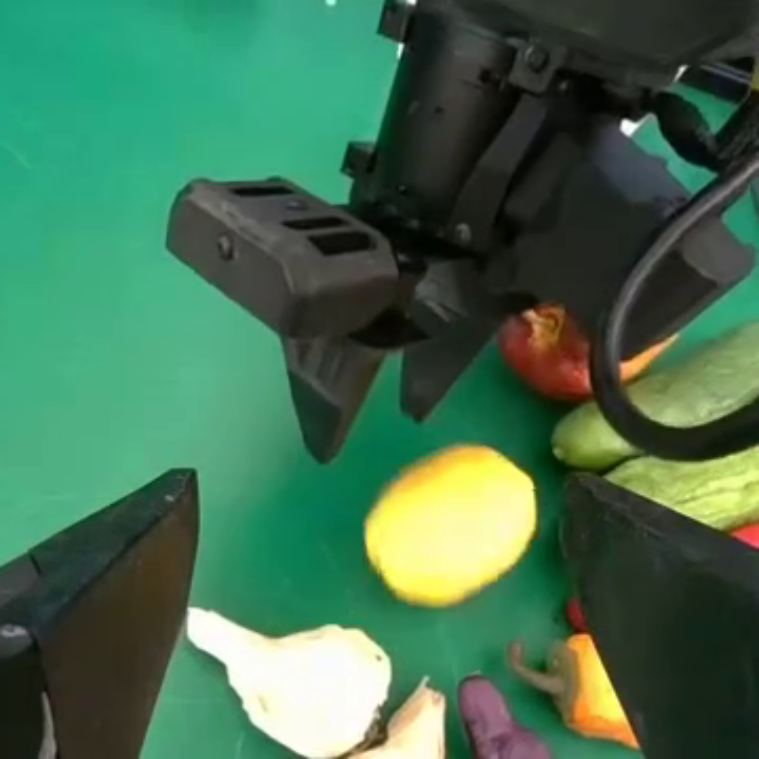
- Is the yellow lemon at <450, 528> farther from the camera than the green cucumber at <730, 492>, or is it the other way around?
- The green cucumber.
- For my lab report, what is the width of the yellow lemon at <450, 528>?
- 6.1 cm.
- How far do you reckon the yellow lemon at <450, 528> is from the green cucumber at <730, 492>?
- 12.6 cm.
